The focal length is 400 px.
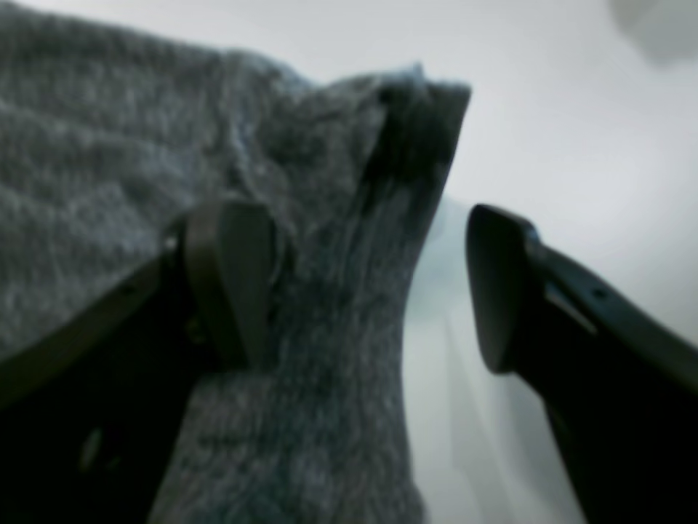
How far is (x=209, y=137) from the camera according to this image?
0.391ft

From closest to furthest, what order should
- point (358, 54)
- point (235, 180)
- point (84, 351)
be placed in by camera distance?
point (84, 351)
point (235, 180)
point (358, 54)

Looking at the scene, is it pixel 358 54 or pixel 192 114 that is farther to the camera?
pixel 358 54

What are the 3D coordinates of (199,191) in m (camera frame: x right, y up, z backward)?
(-0.043, 0.021, -0.118)

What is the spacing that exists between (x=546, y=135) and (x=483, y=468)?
131mm

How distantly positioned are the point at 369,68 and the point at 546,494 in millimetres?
166

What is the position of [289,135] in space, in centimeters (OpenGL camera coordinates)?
(-1.7, 3.6, -11.6)

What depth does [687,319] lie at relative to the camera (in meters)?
0.16

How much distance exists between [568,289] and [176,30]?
13.5cm

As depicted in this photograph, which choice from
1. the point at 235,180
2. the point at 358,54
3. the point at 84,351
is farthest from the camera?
the point at 358,54

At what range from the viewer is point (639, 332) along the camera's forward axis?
2.31 inches

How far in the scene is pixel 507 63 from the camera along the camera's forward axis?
6.46 inches

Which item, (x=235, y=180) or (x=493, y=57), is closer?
(x=235, y=180)

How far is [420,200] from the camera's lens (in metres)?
0.12

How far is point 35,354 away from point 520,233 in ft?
0.27

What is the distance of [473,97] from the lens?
15.8 cm

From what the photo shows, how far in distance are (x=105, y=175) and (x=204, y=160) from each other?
28mm

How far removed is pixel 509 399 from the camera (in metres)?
0.14

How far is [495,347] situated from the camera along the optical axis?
8.7cm

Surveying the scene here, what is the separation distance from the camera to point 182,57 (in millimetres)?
119

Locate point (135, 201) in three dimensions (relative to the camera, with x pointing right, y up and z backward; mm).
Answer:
(-60, 17, -116)

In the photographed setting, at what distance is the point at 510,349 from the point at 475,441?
6.8 centimetres

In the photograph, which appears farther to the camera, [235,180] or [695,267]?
[695,267]
